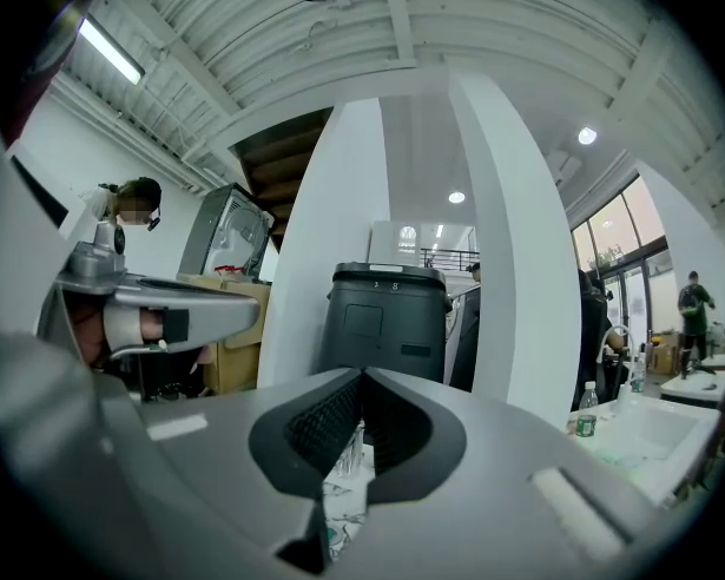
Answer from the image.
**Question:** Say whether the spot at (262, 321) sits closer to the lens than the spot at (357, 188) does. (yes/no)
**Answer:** yes

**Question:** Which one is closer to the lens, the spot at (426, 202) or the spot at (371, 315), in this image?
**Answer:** the spot at (371, 315)

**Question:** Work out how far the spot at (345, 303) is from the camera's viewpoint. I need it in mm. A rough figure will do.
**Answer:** 746 millimeters

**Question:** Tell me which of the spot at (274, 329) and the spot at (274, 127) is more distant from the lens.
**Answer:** the spot at (274, 127)

